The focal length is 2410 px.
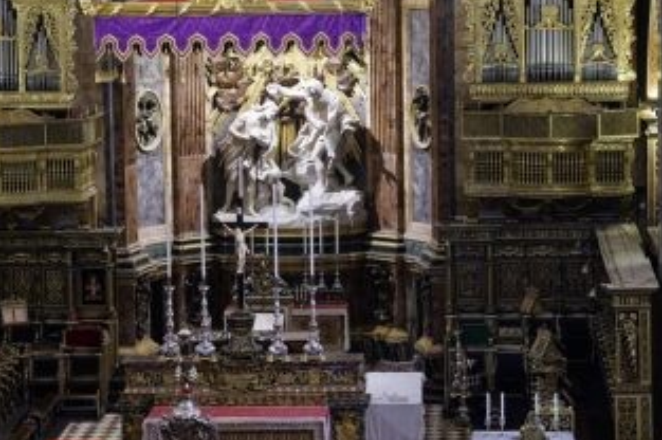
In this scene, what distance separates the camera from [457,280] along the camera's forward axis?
31.3 m

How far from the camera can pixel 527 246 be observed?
3115cm

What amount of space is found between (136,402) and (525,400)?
597 cm

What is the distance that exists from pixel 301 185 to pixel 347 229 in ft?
2.89

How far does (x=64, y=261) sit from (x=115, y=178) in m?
1.37

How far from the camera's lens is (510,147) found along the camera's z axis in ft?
99.8

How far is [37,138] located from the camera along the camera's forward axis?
30.9 m

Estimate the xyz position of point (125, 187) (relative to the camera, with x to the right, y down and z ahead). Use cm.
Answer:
(-278, -44, 3265)

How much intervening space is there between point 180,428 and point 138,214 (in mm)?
7154

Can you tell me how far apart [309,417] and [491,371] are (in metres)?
4.92

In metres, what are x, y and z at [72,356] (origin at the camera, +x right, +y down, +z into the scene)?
(-3.40, 1.80, 31.79)

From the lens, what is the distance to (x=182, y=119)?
33262 millimetres

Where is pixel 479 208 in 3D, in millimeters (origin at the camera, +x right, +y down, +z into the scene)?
(1915, -151, 31224)

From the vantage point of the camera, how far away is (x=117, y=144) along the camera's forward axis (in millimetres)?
32479

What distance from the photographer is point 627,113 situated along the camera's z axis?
29.9 m

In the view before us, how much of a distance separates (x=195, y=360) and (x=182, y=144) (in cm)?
699

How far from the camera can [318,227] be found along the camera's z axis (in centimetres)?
3286

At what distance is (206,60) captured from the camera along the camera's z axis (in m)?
33.1
